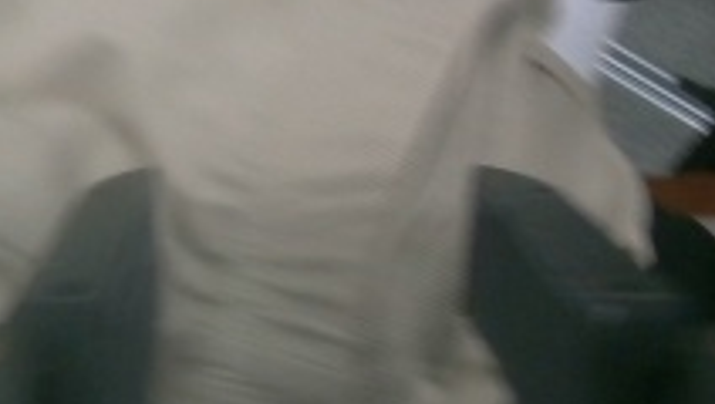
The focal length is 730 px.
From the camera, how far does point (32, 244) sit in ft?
0.354

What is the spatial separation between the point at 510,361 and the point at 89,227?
5.0 centimetres

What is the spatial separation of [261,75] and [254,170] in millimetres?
32

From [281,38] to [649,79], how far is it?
1.212m

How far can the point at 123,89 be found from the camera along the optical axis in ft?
0.460

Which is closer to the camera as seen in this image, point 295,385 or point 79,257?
point 79,257

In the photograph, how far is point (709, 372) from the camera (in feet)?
0.225

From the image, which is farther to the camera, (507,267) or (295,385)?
(295,385)

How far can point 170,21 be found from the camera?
6.22 inches

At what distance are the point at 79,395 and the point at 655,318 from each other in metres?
0.053

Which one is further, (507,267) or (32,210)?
(32,210)

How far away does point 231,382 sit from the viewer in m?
0.111

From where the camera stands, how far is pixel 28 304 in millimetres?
67

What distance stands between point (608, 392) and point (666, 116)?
1262 mm

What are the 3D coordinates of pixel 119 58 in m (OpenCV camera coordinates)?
(-0.049, -0.030, 0.145)

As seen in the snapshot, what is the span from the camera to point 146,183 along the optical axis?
9.6cm

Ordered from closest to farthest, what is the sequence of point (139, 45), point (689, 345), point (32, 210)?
point (689, 345)
point (32, 210)
point (139, 45)

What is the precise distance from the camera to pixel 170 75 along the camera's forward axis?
0.486ft

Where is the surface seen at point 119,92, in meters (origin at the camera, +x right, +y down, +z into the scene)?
(-0.047, -0.022, 0.139)

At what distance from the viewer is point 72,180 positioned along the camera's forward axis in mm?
120

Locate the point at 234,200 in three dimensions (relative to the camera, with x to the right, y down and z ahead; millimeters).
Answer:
(-22, 0, 130)

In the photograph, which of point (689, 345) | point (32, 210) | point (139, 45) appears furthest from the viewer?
point (139, 45)
